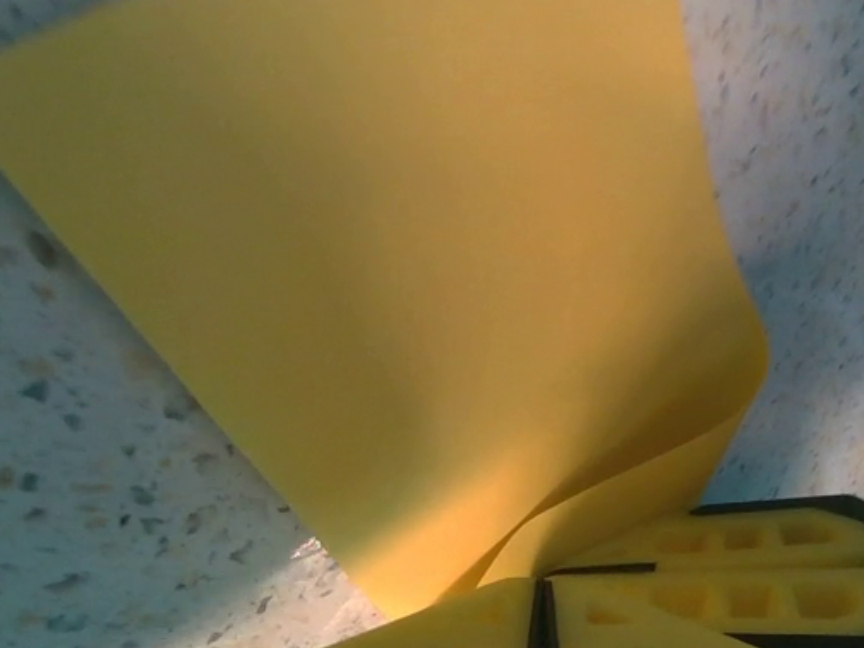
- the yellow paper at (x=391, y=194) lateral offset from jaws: Left by 0.02 m
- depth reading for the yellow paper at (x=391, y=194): 0.09 m
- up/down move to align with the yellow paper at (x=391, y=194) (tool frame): Up by 0.05 m
